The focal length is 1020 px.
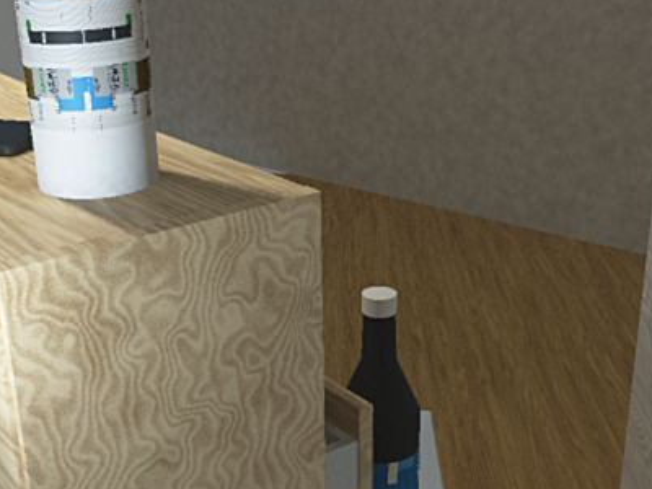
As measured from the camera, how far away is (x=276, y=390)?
2.034 feet

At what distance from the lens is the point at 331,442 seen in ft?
2.371

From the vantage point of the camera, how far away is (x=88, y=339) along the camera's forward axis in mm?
529

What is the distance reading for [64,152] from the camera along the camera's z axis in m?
0.589

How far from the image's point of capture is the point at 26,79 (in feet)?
1.938

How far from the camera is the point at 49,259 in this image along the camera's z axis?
50.2 cm
